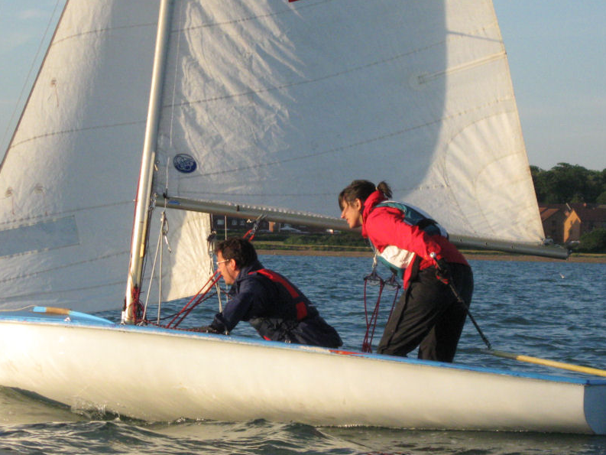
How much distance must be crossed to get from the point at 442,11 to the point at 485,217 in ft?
4.22

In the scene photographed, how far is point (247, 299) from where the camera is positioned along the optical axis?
27.9 feet

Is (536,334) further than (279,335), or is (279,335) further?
(536,334)

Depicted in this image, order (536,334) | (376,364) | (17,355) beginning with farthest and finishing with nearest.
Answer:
(536,334) → (17,355) → (376,364)

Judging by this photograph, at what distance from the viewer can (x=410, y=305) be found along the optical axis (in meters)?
8.25

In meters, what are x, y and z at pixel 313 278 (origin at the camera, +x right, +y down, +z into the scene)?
(0.24, 1.16, 40.13)

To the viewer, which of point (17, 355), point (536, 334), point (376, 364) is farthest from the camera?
point (536, 334)

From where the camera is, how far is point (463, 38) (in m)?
10.6

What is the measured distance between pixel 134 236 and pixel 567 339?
8473 mm

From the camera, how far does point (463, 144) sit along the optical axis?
1058 centimetres

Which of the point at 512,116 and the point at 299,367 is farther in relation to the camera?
the point at 512,116

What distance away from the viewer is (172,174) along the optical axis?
10.1 metres

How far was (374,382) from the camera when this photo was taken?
8.29 meters

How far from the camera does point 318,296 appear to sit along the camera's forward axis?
2819 cm

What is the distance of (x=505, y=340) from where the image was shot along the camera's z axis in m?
17.3

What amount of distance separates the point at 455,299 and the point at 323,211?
2.17 m

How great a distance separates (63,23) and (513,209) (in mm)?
2927

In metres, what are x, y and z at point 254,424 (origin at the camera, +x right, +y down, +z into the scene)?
(-0.24, 0.98, 8.82)

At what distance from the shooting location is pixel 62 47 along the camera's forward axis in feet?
35.2

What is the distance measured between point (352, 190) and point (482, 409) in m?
1.23

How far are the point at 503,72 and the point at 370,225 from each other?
260cm

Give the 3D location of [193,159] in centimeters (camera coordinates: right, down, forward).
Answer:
(-63, -39, 1020)
